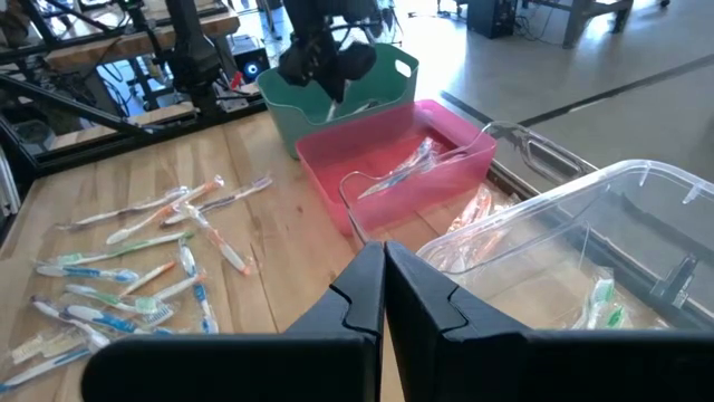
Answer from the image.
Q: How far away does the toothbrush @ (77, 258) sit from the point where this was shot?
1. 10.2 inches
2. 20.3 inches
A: 2
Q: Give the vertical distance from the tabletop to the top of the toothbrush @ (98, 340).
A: 0.9 inches.
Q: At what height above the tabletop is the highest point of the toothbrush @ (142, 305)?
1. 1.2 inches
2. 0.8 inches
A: 2
